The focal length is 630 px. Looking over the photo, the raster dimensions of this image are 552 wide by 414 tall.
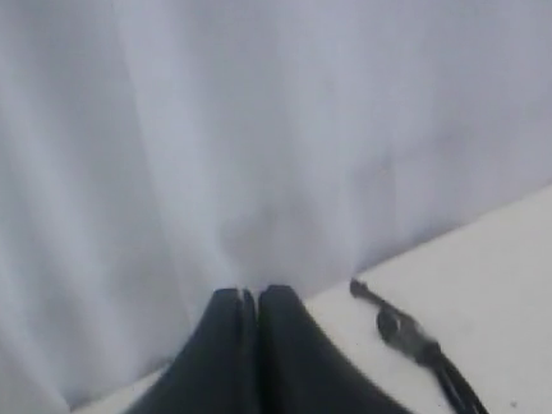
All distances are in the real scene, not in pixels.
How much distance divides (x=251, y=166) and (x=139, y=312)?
0.570ft

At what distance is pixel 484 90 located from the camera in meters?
0.674

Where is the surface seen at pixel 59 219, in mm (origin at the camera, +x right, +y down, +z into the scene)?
(-179, 10, 516)

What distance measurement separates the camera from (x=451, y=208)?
29.01 inches

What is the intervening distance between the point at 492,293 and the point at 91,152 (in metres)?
0.414

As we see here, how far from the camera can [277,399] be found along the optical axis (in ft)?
0.289

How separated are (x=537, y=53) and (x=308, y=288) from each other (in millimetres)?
350

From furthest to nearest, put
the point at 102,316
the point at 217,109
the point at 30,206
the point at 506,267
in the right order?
the point at 506,267 > the point at 102,316 > the point at 217,109 > the point at 30,206

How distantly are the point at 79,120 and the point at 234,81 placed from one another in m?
0.133

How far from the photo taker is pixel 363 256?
0.703m

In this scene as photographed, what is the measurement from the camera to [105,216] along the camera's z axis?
0.533 meters

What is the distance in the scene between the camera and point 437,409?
0.541 m

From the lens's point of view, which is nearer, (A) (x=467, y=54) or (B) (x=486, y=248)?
(A) (x=467, y=54)

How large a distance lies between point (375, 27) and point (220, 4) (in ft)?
0.510

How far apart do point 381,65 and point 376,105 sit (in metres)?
0.040

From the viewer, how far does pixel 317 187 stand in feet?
2.060

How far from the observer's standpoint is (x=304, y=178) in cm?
61.5

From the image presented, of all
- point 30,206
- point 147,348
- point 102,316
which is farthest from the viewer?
point 147,348

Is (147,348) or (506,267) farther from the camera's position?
(506,267)

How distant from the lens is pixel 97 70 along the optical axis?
0.473 meters

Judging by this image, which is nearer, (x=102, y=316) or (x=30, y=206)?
(x=30, y=206)

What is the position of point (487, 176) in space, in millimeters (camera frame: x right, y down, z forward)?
(244, -35, 738)

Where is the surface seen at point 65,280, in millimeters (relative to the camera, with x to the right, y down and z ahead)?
(-183, 64, 543)
